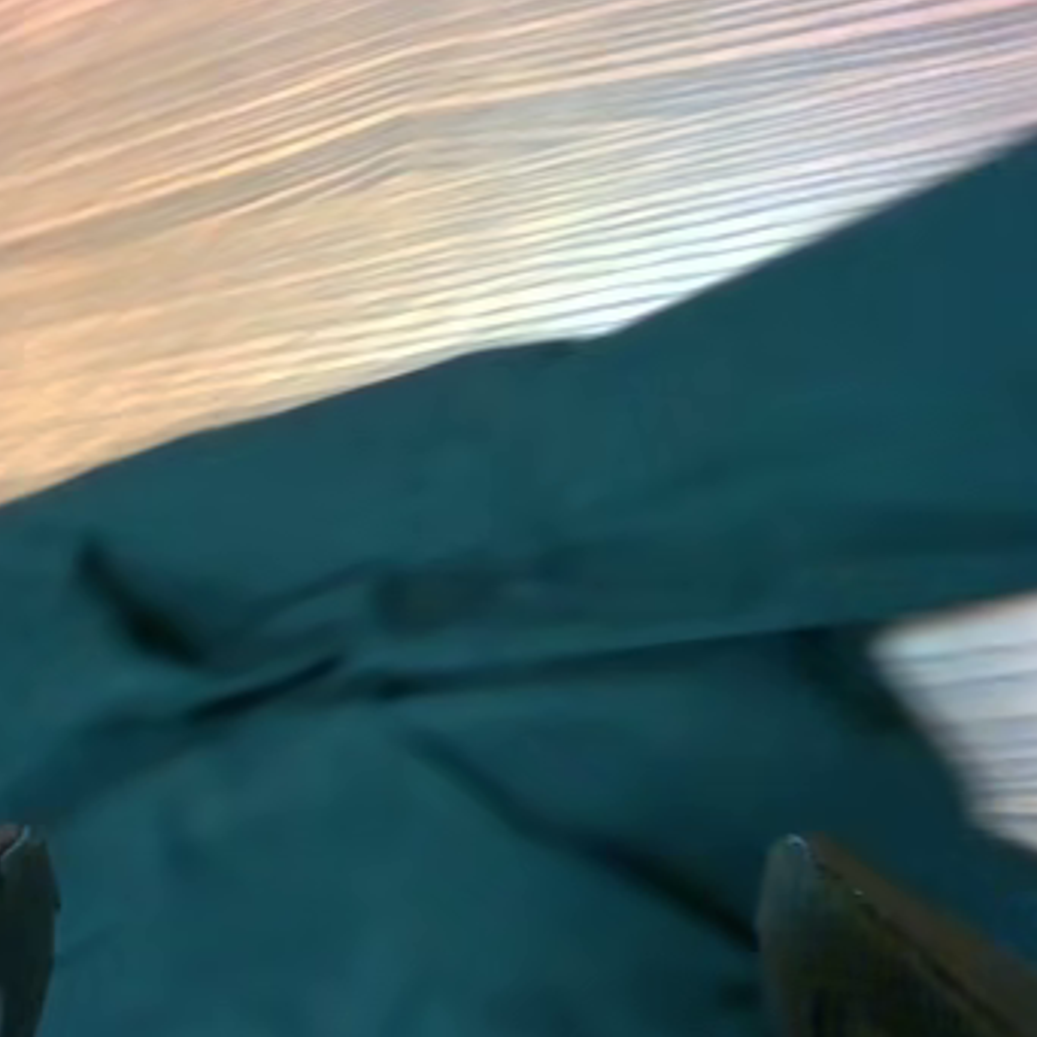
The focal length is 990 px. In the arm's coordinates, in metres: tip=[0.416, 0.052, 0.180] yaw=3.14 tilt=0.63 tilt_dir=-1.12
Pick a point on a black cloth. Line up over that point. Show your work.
Black cloth: at (401, 674)
Going straight down, the gripper lands at: (610, 733)
Gap right in the picture ≈ -0.062 m
Gap up in the picture ≈ 0.016 m
Picture right, in the arm's axes = (cos(yaw), sin(yaw)) = (cos(3.14), sin(3.14)) = (-1.000, 0.002)
Picture up, in the arm's axes = (-sin(yaw), cos(yaw)) = (-0.002, -1.000)
Move = gap right × picture right + gap up × picture up = -0.062 × (-1.000, 0.002) + 0.016 × (-0.002, -1.000) = (0.062, -0.016) m
New position = tip + move = (0.416, 0.052) + (0.062, -0.016) = (0.478, 0.036) m
Length of the move = √(0.062² + (-0.016)²) = 0.064 m
Lined up already (within 0.02 m)? 0.064 ≥ 0.02, so no
